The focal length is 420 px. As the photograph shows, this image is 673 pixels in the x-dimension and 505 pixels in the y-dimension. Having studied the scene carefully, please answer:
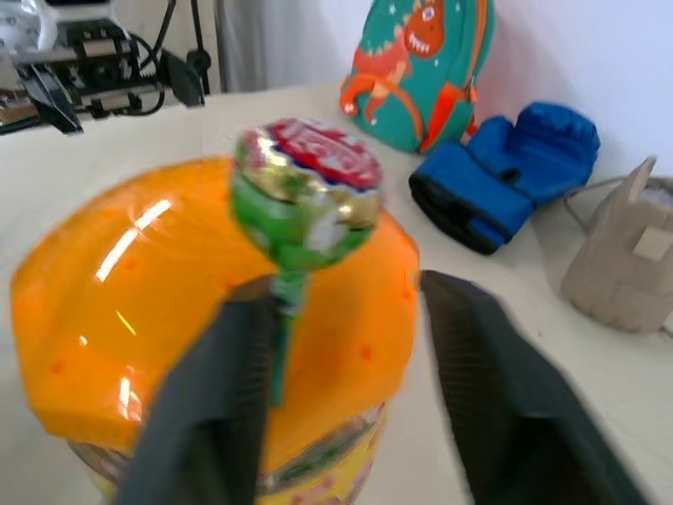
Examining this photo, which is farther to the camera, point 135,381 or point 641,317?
point 641,317

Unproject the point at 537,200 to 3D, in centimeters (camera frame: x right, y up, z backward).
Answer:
(26.1, 6.5, -51.1)

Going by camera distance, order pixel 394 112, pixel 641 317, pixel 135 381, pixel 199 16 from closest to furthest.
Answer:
1. pixel 135 381
2. pixel 641 317
3. pixel 394 112
4. pixel 199 16

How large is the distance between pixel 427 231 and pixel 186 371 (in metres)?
0.47

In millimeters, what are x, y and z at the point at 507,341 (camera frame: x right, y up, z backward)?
(30, -15, -69)

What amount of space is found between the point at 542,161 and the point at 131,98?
1.761ft

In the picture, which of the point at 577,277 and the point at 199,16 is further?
the point at 199,16

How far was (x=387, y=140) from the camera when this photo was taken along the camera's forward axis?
0.67 m

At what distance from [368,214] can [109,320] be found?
9.5 cm

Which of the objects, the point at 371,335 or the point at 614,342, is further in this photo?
the point at 614,342

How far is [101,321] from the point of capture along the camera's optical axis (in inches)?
5.15

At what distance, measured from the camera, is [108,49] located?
0.898 ft

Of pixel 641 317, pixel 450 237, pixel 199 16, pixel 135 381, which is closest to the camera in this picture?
pixel 135 381

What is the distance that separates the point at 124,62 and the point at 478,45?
48.3cm

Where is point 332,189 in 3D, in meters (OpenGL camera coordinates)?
(0.001, 0.012, -0.082)

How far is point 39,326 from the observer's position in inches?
5.36

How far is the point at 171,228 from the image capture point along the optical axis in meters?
0.15

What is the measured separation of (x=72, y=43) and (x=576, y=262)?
48.3 cm

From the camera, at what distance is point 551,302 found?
43.5cm

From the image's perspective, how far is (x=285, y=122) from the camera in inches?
3.70

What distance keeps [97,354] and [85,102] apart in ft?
0.71

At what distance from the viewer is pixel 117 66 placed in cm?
28.0

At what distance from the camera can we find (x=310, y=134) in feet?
0.30
